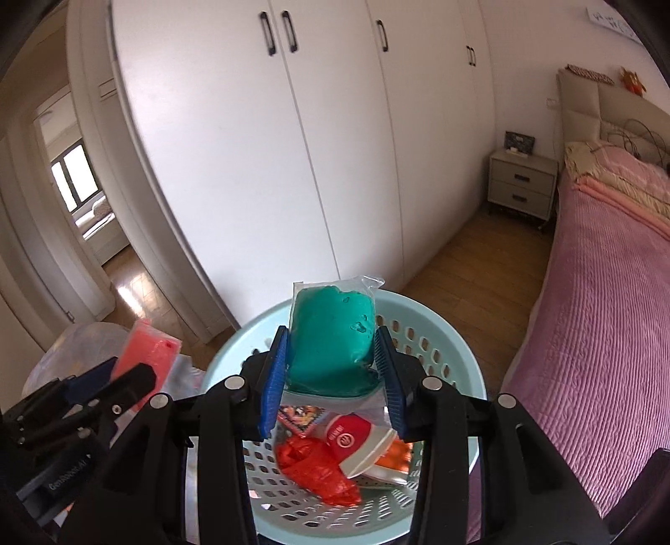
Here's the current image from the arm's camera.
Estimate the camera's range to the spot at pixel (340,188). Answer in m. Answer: 0.723 m.
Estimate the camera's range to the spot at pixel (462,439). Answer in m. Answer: 0.051 m.
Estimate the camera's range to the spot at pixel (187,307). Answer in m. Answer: 1.130 m.
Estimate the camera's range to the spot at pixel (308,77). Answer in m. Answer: 0.505 m.
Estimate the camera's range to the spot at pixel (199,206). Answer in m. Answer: 0.462 m.
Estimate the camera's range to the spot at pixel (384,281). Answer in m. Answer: 1.082 m.
